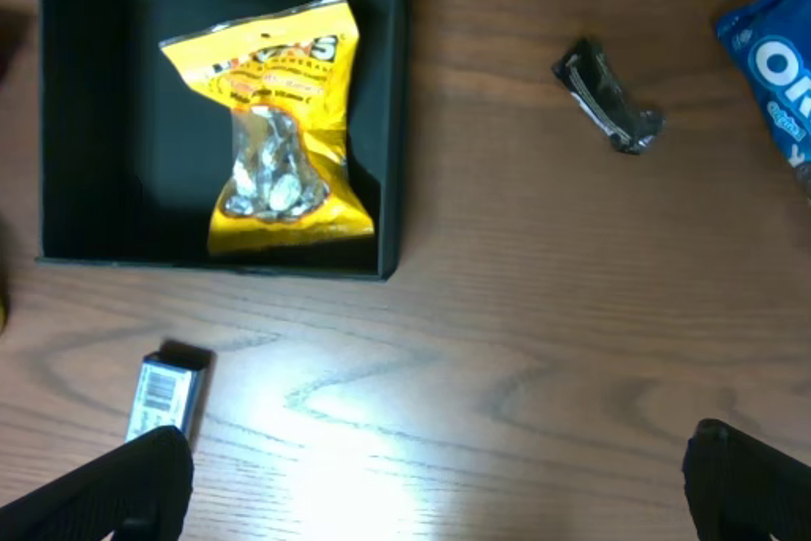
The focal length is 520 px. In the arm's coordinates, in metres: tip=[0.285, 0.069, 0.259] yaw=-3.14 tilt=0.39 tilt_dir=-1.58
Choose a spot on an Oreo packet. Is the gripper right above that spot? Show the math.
Oreo packet: at (770, 32)
Going straight down, the gripper lands at: (433, 307)
Gap right in the picture ≈ 0.210 m
Gap up in the picture ≈ 0.179 m
Picture right, in the arm's axes = (cos(yaw), sin(yaw)) = (cos(-3.14), sin(-3.14)) = (-1.000, -0.002)
Picture up, in the arm's axes = (-sin(yaw), cos(yaw)) = (0.002, -1.000)
Move = gap right · picture right + gap up · picture up = 0.210 · (-1.000, -0.002) + 0.179 · (0.002, -1.000) = (-0.210, -0.179) m
Goal = tip + move = (0.285, 0.069) + (-0.210, -0.179) = (0.075, -0.110) m
Distance to move = √((-0.210)² + (-0.179)²) = 0.276 m
Lined up (within 0.02 m)? 0.276 ≥ 0.02, so no
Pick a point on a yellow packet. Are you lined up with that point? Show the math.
Yellow packet: at (267, 64)
Going straight down, the gripper lands at: (433, 307)
Gap right in the picture ≈ -0.100 m
Gap up in the picture ≈ 0.150 m
Picture right, in the arm's axes = (cos(yaw), sin(yaw)) = (cos(-3.14), sin(-3.14)) = (-1.000, -0.002)
Picture up, in the arm's axes = (-sin(yaw), cos(yaw)) = (0.002, -1.000)
Move = gap right · picture right + gap up · picture up = -0.100 · (-1.000, -0.002) + 0.150 · (0.002, -1.000) = (0.100, -0.150) m
Goal = tip + move = (0.285, 0.069) + (0.100, -0.150) = (0.385, -0.081) m
Distance to move = √(0.100² + (-0.150)²) = 0.180 m
Lined up (within 0.02 m)? 0.180 ≥ 0.02, so no
